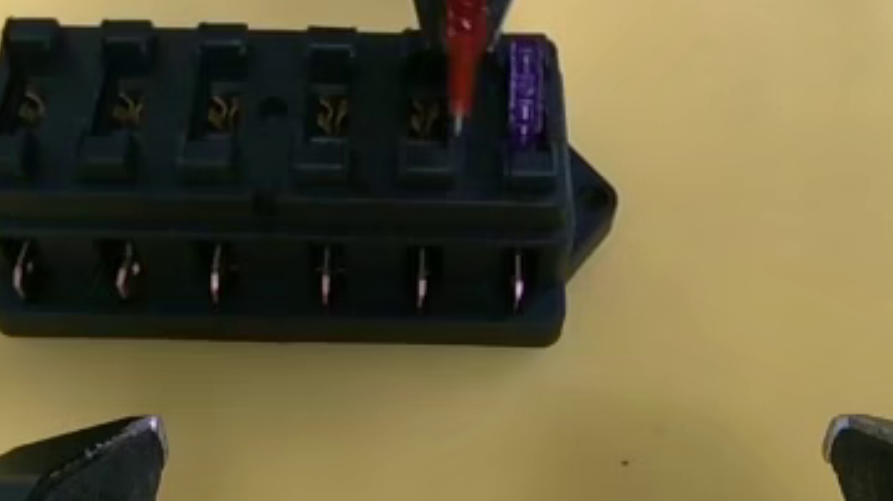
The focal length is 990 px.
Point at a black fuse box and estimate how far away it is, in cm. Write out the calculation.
Location: (226, 182)
Endpoints: (281, 338), (287, 30)
Apparent size = √((287 - 281)² + (338 - 30)²) = 308 px
Real size ≈ 4.6 cm
Distance = focal length × real size / apparent size = 990 × 4.6 / 308 = 14.8 cm
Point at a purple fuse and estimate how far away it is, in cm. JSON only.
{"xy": [524, 95], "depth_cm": 13.8}
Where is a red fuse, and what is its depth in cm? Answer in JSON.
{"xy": [465, 1], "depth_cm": 12.9}
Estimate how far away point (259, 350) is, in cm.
15.4
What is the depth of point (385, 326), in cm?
14.9
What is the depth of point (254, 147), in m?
0.138
